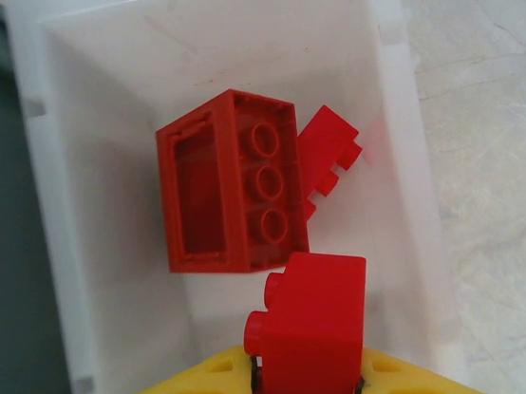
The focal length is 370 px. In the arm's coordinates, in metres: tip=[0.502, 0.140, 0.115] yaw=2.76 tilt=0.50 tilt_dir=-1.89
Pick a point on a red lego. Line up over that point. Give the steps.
Red lego: at (310, 325)
Where the gripper would land: (305, 369)
Offset right in the picture ≈ 0.002 m
Offset up in the picture ≈ 0.016 m
Picture right, in the arm's axes = (cos(yaw), sin(yaw)) = (cos(2.76), sin(2.76)) = (-0.928, 0.372)
Picture up, in the arm's axes = (-sin(yaw), cos(yaw)) = (-0.372, -0.928)
Move = offset right * picture right + offset up * picture up = 0.002 * (-0.928, 0.372) + 0.016 * (-0.372, -0.928) = (-0.008, -0.014) m
Target = tip + move = (0.502, 0.140) + (-0.008, -0.014) = (0.494, 0.126) m
Distance to move = sqrt((-0.008)^2 + (-0.014)^2) = 0.016 m
Lined up already (within 0.02 m)? 0.016 < 0.02, so yes
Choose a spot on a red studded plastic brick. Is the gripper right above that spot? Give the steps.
Red studded plastic brick: at (233, 199)
Where the gripper would land: (305, 369)
Offset right in the picture ≈ -0.025 m
Offset up in the picture ≈ 0.047 m
Picture right, in the arm's axes = (cos(yaw), sin(yaw)) = (cos(2.76), sin(2.76)) = (-0.928, 0.372)
Picture up, in the arm's axes = (-sin(yaw), cos(yaw)) = (-0.372, -0.928)
Move = offset right * picture right + offset up * picture up = -0.025 * (-0.928, 0.372) + 0.047 * (-0.372, -0.928) = (0.006, -0.053) m
Target = tip + move = (0.502, 0.140) + (0.006, -0.053) = (0.508, 0.087) m
Distance to move = sqrt(0.006^2 + (-0.053)^2) = 0.053 m
Lined up (within 0.02 m)? 0.053 >= 0.02, so no
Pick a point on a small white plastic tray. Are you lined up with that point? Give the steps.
Small white plastic tray: at (110, 70)
Where the gripper would land: (305, 369)
Offset right in the picture ≈ -0.075 m
Offset up in the picture ≈ 0.098 m
Picture right, in the arm's axes = (cos(yaw), sin(yaw)) = (cos(2.76), sin(2.76)) = (-0.928, 0.372)
Picture up, in the arm's axes = (-sin(yaw), cos(yaw)) = (-0.372, -0.928)
Move = offset right * picture right + offset up * picture up = -0.075 * (-0.928, 0.372) + 0.098 * (-0.372, -0.928) = (0.033, -0.119) m
Target = tip + move = (0.502, 0.140) + (0.033, -0.119) = (0.535, 0.021) m
Distance to move = sqrt(0.033^2 + (-0.119)^2) = 0.123 m
Lined up (within 0.02 m)? 0.123 >= 0.02, so no
